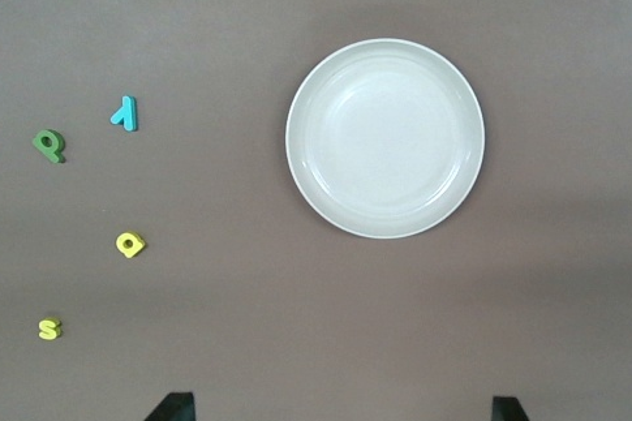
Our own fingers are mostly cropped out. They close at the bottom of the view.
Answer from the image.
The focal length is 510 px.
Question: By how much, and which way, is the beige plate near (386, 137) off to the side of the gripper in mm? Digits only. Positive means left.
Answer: -20

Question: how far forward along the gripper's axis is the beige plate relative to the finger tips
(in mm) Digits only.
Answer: 374

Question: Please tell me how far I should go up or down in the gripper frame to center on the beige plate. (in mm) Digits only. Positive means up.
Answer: 106

